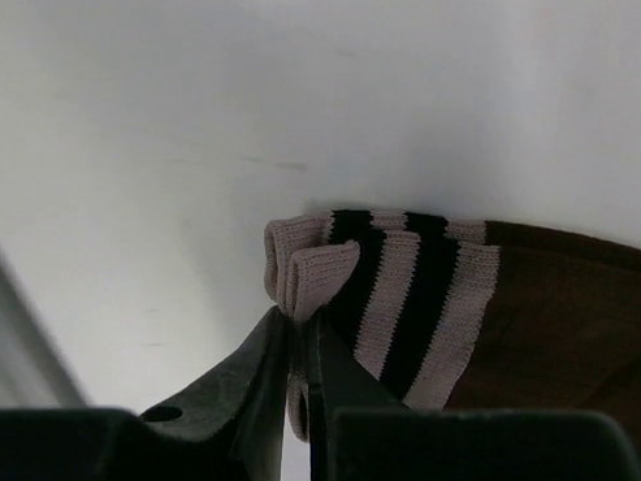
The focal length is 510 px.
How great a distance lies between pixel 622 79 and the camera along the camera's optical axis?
0.116 meters

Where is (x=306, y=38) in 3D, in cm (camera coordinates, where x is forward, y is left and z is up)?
(12.6, 0.4, 4.9)

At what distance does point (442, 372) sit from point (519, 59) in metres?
0.085

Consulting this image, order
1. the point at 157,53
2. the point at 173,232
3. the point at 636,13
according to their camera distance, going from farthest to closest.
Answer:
the point at 173,232 > the point at 157,53 > the point at 636,13

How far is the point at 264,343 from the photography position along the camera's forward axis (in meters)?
0.111

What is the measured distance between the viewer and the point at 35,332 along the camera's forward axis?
19.4 cm

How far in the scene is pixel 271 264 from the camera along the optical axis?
5.31 inches

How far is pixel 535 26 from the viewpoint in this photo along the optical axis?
4.53 inches

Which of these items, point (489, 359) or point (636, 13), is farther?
point (489, 359)

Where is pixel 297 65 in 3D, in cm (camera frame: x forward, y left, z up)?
(12.9, 0.6, 4.4)

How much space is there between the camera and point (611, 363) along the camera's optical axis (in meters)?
0.141

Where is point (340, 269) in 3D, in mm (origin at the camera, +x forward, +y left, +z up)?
(134, -5, -8)

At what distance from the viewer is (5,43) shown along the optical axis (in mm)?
142

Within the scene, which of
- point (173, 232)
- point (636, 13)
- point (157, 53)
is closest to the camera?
point (636, 13)

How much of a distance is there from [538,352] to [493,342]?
13 mm

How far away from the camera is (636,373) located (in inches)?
5.55

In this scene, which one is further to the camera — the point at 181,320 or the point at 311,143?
the point at 181,320

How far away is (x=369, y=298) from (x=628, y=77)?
8.1cm

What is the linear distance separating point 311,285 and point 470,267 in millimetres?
43

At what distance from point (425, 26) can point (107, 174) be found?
10.1 centimetres

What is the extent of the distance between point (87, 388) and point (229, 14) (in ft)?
0.510

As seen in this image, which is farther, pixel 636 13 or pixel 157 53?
pixel 157 53

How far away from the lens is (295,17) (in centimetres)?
12.4
